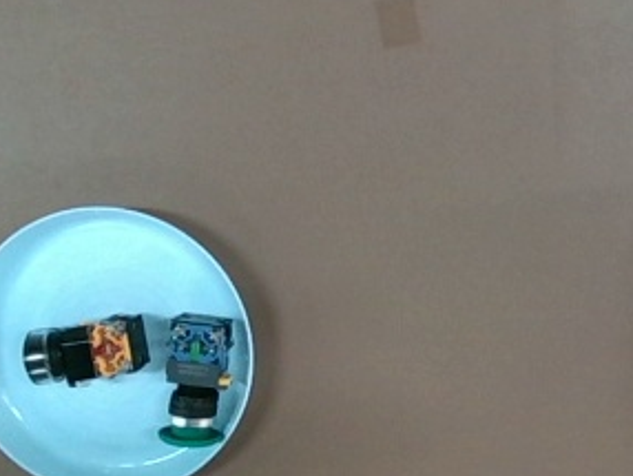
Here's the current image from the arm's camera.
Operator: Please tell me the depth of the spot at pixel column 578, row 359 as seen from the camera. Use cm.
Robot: approx. 52.8cm
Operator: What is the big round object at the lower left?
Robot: It is a plate with small electrical parts on it.
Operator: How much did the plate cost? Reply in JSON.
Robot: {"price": null, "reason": "The photo doesn't show what the plate cost."}
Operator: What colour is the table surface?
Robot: Greyish brown
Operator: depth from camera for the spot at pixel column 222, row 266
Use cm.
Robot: approx. 55.5cm
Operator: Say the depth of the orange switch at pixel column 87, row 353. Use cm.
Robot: approx. 54.2cm
